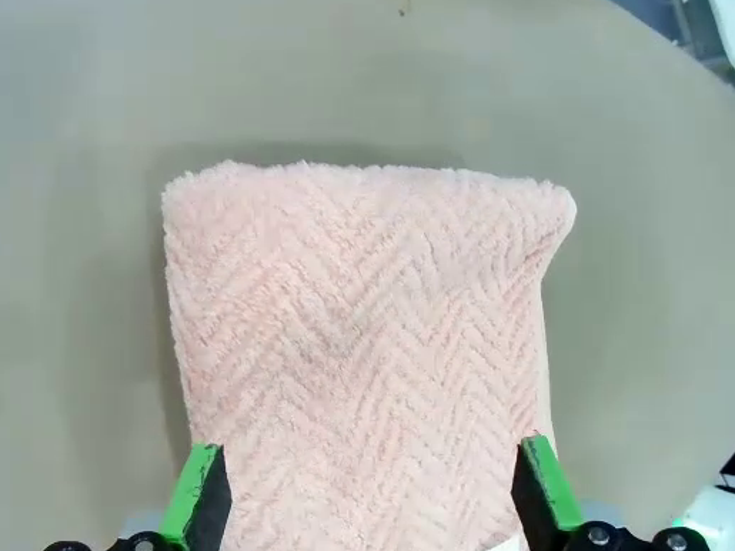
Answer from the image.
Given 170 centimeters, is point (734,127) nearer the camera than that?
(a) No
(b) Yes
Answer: (b) Yes
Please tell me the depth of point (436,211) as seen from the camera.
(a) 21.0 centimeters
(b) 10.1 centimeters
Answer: (a) 21.0 centimeters
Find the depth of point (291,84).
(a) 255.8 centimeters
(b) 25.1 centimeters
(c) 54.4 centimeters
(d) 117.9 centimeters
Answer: (b) 25.1 centimeters
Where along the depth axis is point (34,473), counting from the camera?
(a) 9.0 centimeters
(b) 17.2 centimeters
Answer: (b) 17.2 centimeters
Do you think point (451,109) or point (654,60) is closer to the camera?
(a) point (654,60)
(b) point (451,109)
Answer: (b) point (451,109)
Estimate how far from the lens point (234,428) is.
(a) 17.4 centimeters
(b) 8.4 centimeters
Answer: (a) 17.4 centimeters
